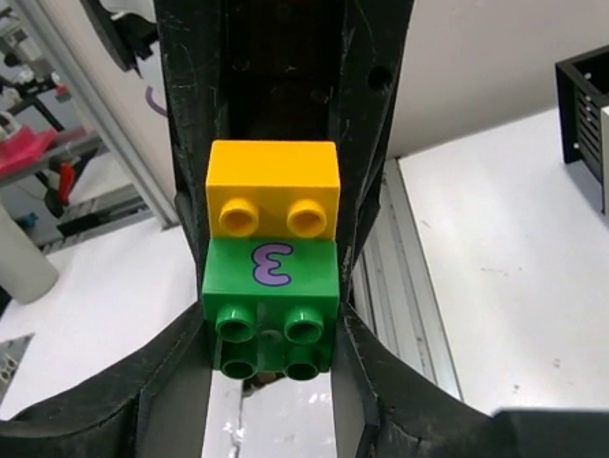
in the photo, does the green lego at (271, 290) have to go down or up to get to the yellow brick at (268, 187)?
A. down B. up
B.
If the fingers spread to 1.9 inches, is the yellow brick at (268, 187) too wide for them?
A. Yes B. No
B.
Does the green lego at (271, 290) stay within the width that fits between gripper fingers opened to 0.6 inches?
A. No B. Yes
A.
